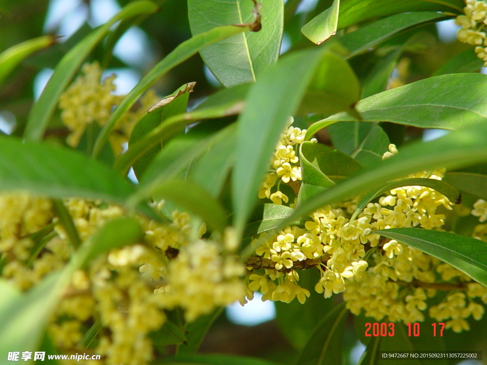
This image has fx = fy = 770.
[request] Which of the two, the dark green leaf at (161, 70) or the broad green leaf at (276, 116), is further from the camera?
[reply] dark green leaf
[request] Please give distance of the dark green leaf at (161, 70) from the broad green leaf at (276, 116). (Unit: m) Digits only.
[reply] 0.093
